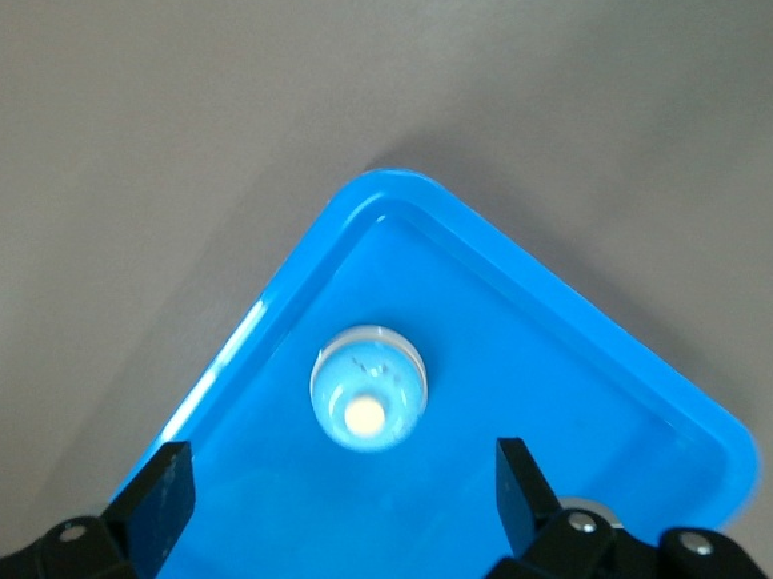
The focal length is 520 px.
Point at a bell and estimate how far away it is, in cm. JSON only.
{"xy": [371, 390], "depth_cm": 25.0}
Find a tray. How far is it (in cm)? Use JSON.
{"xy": [548, 286], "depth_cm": 24.8}
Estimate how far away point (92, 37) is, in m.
0.27
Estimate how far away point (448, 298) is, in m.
0.28
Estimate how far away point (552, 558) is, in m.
0.09
